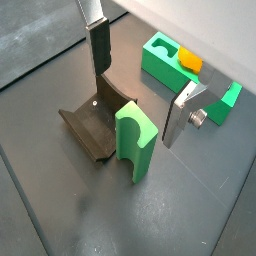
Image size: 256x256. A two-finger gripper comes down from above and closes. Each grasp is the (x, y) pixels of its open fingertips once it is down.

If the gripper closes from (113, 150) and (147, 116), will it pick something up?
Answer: Yes

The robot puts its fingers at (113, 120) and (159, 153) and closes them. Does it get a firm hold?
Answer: Yes

